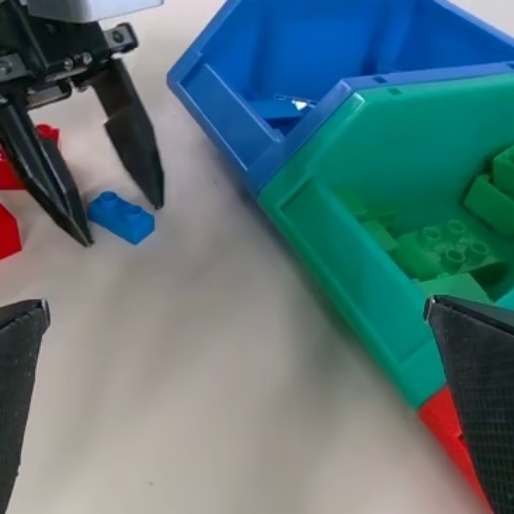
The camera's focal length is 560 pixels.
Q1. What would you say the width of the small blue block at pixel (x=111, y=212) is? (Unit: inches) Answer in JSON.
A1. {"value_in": 0.6}

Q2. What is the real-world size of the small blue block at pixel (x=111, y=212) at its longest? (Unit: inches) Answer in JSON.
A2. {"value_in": 1.3}

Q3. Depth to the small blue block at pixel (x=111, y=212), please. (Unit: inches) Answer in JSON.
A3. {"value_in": 10.6}

